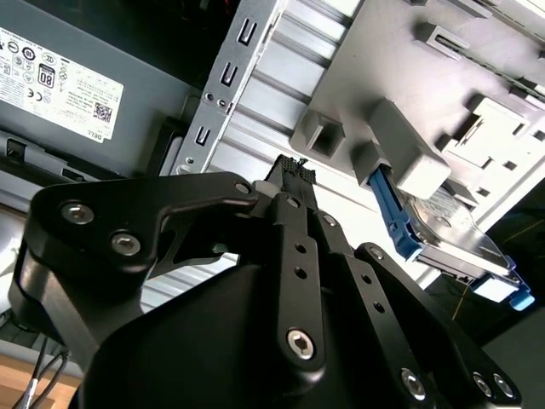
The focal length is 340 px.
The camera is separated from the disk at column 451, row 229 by 27.4 cm.
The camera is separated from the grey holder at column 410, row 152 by 23.1 cm.
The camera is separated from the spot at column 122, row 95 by 19.3 cm.
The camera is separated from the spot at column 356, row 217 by 41.9 cm.
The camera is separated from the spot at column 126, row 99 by 19.5 cm.
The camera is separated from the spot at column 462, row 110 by 33.5 cm.
